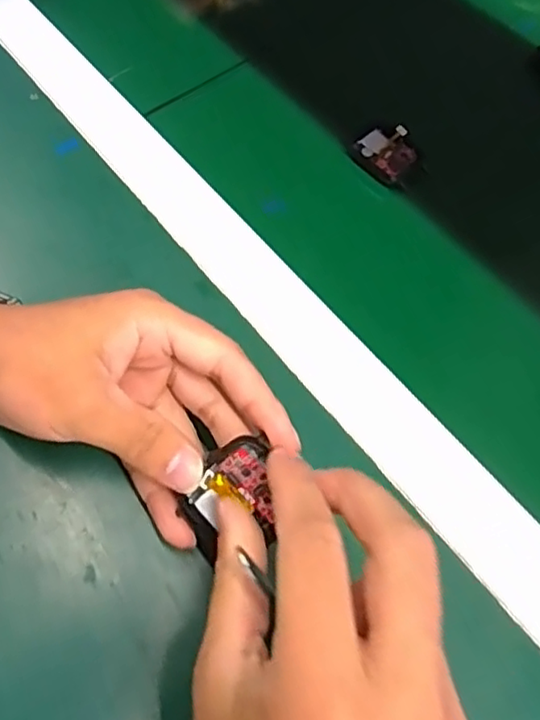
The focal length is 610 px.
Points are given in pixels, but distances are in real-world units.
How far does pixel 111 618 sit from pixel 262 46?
4.187 ft

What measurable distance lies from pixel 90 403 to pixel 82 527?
0.262 feet

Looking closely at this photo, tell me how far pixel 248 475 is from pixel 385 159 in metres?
0.232

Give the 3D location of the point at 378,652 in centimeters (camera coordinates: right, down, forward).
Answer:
(2.6, 7.3, 19.9)

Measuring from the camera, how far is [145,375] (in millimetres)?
273

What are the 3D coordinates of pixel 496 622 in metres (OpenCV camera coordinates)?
(0.090, 0.101, 0.319)

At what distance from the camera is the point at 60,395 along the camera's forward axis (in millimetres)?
234

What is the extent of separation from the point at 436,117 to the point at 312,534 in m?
1.283

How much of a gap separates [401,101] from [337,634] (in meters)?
1.312

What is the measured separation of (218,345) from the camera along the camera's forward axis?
256mm

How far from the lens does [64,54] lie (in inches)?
14.29

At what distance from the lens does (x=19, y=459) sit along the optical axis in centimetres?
28.9

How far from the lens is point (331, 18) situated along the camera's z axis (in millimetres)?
1206

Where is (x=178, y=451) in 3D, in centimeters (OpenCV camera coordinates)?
(-3.8, 3.2, 25.4)

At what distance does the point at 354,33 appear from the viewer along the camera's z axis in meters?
1.231

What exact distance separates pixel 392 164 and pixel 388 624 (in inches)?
10.94

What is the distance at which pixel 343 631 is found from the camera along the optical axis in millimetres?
196

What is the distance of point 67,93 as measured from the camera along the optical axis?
1.166 feet
